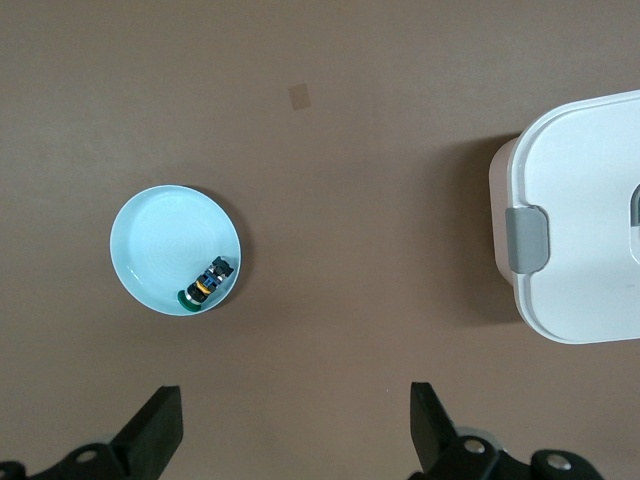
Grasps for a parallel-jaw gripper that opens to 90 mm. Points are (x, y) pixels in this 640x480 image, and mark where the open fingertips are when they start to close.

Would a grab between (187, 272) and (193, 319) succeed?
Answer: Yes

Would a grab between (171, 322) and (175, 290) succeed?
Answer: Yes

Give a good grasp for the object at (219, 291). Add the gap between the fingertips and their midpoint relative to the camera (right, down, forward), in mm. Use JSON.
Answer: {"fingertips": [[191, 273], [213, 312]], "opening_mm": 65, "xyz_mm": [-171, 69, 551]}

